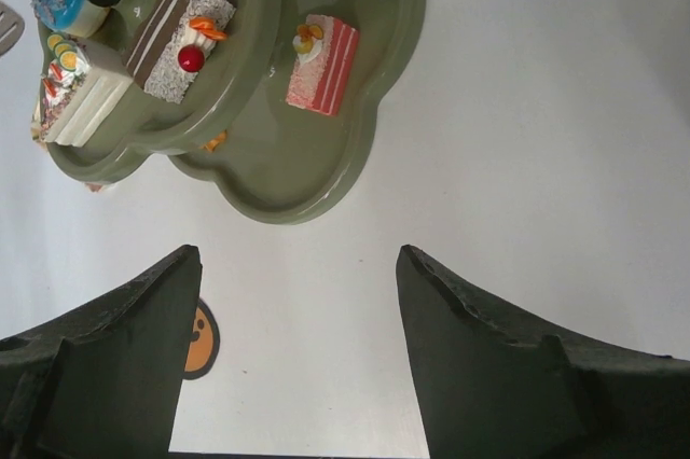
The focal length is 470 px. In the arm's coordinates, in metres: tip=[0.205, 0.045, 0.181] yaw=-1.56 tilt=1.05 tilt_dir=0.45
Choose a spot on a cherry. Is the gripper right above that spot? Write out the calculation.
Cherry: pixel (190, 54)
Where the gripper would land: (470, 229)
Error right in the picture ≈ -0.091 m
Error up in the picture ≈ 0.090 m
Picture right, in the arm's axes = (cos(yaw), sin(yaw)) = (cos(-1.56), sin(-1.56)) = (0.011, -1.000)
Picture up, in the arm's axes = (-sin(yaw), cos(yaw)) = (1.000, 0.011)
Move = error right · picture right + error up · picture up = -0.091 · (0.011, -1.000) + 0.090 · (1.000, 0.011) = (0.089, 0.092) m
Target = tip + move = (0.205, 0.045) + (0.089, 0.092) = (0.294, 0.137) m
Distance to move = √(0.089² + 0.092²) = 0.128 m
Lined up (within 0.02 m)? 0.128 ≥ 0.02, so no
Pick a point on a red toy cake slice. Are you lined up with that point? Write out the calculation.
Red toy cake slice: pixel (327, 39)
Where the gripper would land: (470, 229)
Error right in the picture ≈ -0.088 m
Error up in the picture ≈ 0.130 m
Picture right, in the arm's axes = (cos(yaw), sin(yaw)) = (cos(-1.56), sin(-1.56)) = (0.011, -1.000)
Picture up, in the arm's axes = (-sin(yaw), cos(yaw)) = (1.000, 0.011)
Move = error right · picture right + error up · picture up = -0.088 · (0.011, -1.000) + 0.130 · (1.000, 0.011) = (0.129, 0.089) m
Target = tip + move = (0.205, 0.045) + (0.129, 0.089) = (0.334, 0.134) m
Distance to move = √(0.129² + 0.089²) = 0.157 m
Lined up (within 0.02 m)? 0.157 ≥ 0.02, so no
